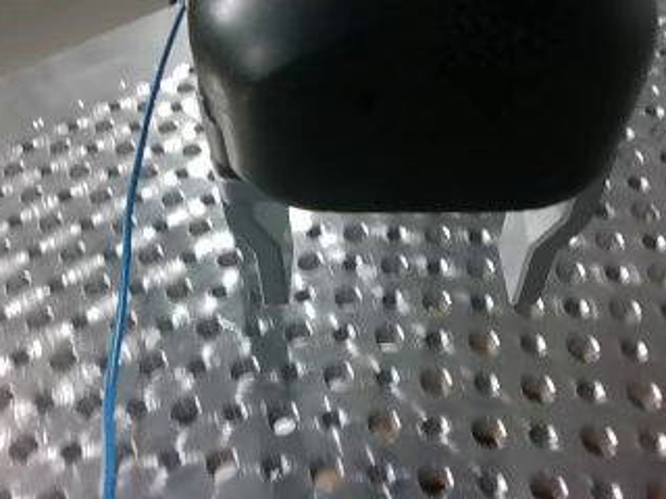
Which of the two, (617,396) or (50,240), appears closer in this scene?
(617,396)

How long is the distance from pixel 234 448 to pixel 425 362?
60mm

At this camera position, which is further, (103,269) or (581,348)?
(103,269)

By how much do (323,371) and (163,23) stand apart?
22.7 cm

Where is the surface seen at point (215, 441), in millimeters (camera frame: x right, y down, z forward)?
(-33, 53, 175)

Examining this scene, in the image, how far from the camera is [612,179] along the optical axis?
228 mm

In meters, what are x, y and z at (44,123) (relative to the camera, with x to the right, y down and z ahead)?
(-0.125, -0.055, 0.282)

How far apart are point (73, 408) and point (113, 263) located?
56mm

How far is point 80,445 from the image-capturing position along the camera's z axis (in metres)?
0.178

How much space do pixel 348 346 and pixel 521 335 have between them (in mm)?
52

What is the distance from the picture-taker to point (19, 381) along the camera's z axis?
0.194m

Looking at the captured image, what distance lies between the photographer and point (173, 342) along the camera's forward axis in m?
0.199

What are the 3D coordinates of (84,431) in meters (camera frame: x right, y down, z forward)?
(-0.071, 0.052, 0.181)

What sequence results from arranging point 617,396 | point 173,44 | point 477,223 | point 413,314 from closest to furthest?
point 617,396, point 413,314, point 477,223, point 173,44

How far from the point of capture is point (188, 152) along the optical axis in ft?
0.857

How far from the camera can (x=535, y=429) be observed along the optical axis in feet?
0.553

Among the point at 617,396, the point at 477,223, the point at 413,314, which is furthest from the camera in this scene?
the point at 477,223

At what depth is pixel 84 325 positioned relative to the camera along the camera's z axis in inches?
8.10

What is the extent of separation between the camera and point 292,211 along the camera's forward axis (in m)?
0.231

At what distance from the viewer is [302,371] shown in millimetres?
187

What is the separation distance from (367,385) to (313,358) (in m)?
0.019

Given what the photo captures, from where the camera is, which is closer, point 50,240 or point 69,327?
point 69,327

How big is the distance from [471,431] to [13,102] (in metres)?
0.250
